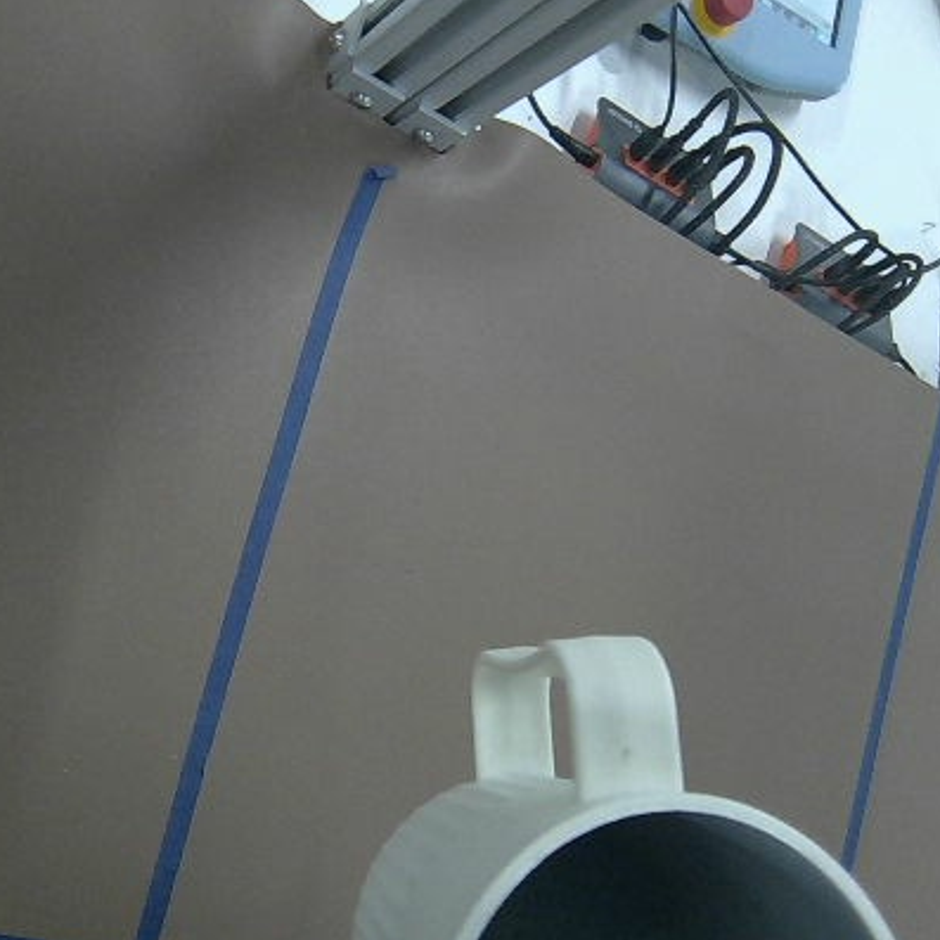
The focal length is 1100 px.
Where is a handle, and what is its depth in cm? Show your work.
Location: (623, 723)
Endpoints: (566, 641), (582, 799)
Size in pixels = sqrt((582 - 566)^2 + (799 - 641)^2) = 159 px
Physical size ≈ 2.8 cm
Depth = focal length * physical size / size in pixels = 1100 * 2.8 / 159 = 19.4 cm
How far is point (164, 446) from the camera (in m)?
0.441
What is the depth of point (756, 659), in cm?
59.0
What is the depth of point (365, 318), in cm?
48.3
